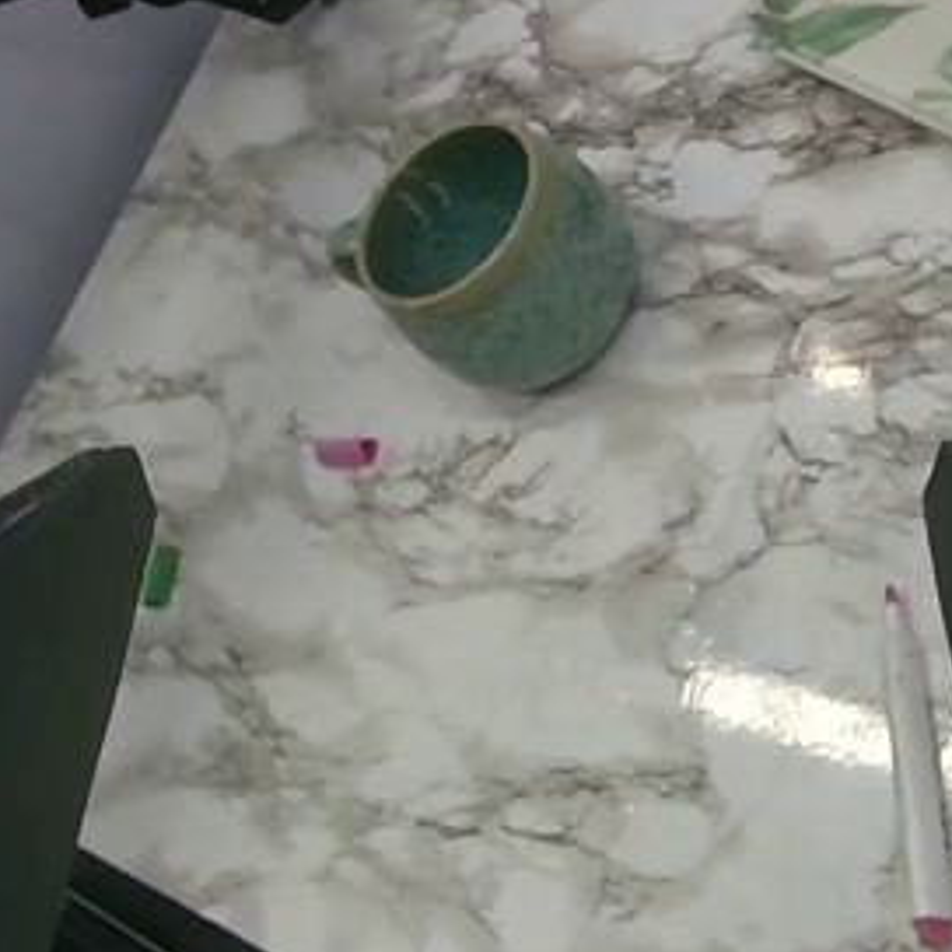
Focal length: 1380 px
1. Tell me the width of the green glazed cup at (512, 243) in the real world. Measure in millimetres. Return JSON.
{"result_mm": 119}
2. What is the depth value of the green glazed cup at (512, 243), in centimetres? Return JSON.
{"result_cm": 53}
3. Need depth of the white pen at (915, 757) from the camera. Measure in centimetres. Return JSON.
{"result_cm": 43}
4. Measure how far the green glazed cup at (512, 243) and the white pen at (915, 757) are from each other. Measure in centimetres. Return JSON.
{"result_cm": 23}
